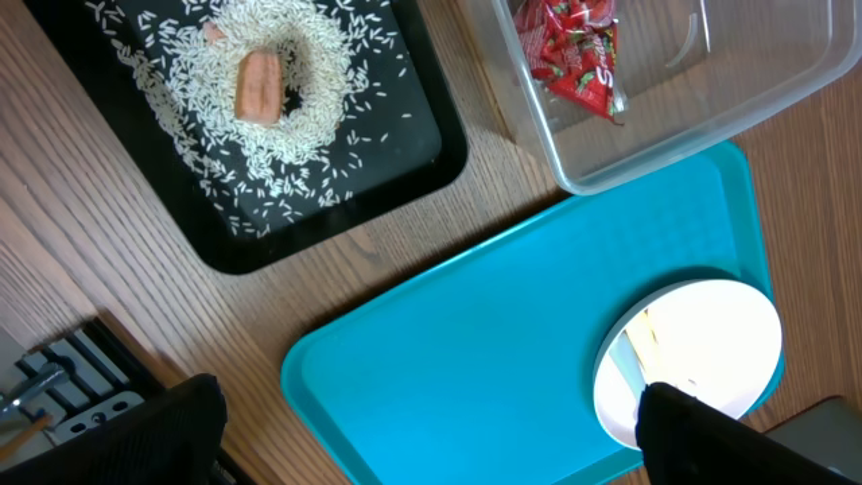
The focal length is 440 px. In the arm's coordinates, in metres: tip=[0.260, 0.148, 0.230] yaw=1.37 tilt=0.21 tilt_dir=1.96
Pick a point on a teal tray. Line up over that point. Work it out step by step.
Teal tray: pixel (438, 384)
Spot straight below the gripper: (375, 181)
Offset right in the image ~ 0.049 m
Offset up in the image ~ -0.182 m
Image right, in the arm's axes = (cos(yaw), sin(yaw)) = (cos(1.37), sin(1.37)) = (0.199, 0.980)
Image up, in the arm's axes = (-sin(yaw), cos(yaw)) = (-0.980, 0.199)
Move = offset right * image right + offset up * image up = 0.049 * (0.199, 0.980) + (-0.182) * (-0.980, 0.199) = (0.188, 0.012) m
Target = tip + move = (0.260, 0.148) + (0.188, 0.012) = (0.448, 0.160) m
Distance to move = sqrt(0.188**2 + 0.012**2) = 0.188 m
Lined up already (within 0.02 m)? 0.188 >= 0.02, so no
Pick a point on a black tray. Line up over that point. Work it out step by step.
Black tray: pixel (399, 177)
Spot straight below the gripper: (375, 181)
Offset right in the image ~ 0.017 m
Offset up in the image ~ 0.002 m
Image right, in the arm's axes = (cos(yaw), sin(yaw)) = (cos(1.37), sin(1.37)) = (0.199, 0.980)
Image up, in the arm's axes = (-sin(yaw), cos(yaw)) = (-0.980, 0.199)
Move = offset right * image right + offset up * image up = 0.017 * (0.199, 0.980) + 0.002 * (-0.980, 0.199) = (0.001, 0.017) m
Target = tip + move = (0.260, 0.148) + (0.001, 0.017) = (0.261, 0.165) m
Distance to move = sqrt(0.001**2 + 0.017**2) = 0.017 m
Lined up already (within 0.02 m)? 0.017 < 0.02, so yes
